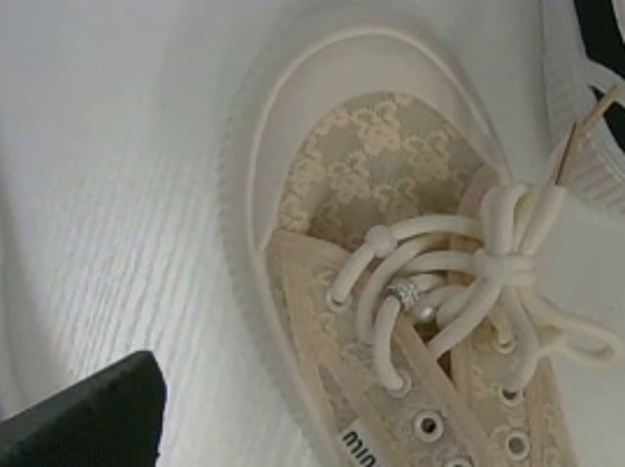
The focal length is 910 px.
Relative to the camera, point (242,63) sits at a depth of 12.9 inches.
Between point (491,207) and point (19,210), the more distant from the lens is point (19,210).
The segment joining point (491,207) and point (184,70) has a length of 5.0 inches.
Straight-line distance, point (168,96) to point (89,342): 3.5 inches.
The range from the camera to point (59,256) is 12.8 inches.
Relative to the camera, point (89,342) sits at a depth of 12.8 inches.
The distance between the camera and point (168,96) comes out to 12.9 inches.
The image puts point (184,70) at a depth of 12.9 inches.
